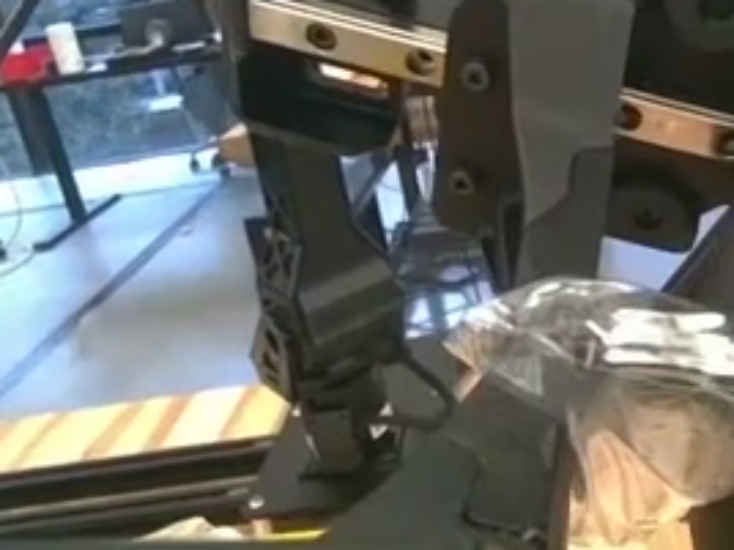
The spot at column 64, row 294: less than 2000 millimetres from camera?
nope
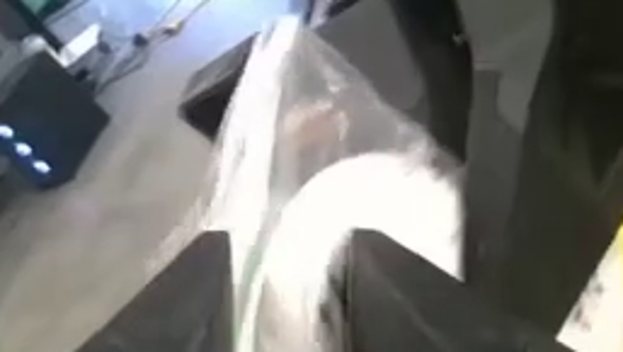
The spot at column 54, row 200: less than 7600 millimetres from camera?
yep
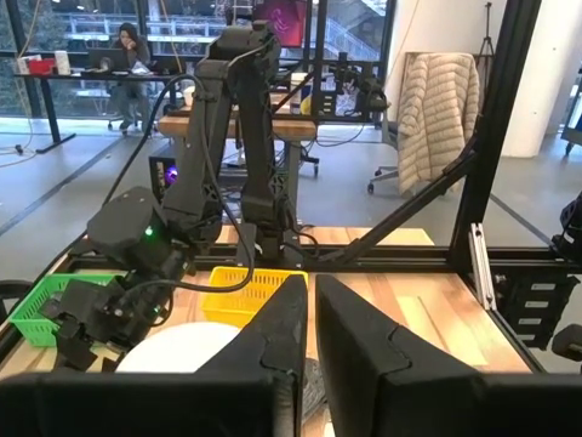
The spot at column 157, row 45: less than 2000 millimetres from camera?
nope
